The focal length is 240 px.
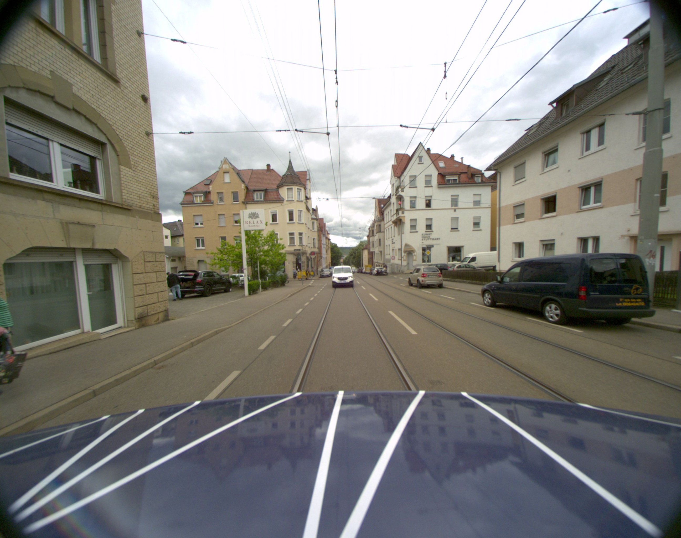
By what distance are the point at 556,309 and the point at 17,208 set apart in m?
11.3

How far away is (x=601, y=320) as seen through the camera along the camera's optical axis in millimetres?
5146

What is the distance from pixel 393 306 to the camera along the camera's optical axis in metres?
10.5

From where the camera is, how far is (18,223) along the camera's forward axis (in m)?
4.18

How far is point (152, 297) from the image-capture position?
706 cm

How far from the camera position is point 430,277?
1648cm

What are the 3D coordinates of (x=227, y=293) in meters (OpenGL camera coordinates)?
(-8.60, -1.60, -17.98)

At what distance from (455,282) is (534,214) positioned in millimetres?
7011

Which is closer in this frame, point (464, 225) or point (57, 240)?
point (57, 240)

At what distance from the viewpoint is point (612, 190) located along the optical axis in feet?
38.2

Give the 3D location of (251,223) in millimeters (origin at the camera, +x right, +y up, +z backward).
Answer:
(-5432, 2871, -14312)

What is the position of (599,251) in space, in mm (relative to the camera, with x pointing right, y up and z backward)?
(13377, 1067, -12431)

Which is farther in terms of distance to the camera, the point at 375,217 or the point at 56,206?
the point at 375,217

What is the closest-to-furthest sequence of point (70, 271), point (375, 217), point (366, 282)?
point (70, 271) → point (366, 282) → point (375, 217)

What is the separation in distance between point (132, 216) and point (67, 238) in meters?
1.82

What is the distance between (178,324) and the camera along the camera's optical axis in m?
7.84

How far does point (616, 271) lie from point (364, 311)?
6964 mm

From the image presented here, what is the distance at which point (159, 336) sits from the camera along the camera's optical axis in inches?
249

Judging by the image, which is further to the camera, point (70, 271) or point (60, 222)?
point (70, 271)

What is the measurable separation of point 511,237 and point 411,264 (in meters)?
17.8

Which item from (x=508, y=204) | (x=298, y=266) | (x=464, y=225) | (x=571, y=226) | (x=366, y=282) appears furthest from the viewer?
(x=298, y=266)

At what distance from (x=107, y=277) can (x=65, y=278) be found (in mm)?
869

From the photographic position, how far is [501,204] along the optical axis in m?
19.7
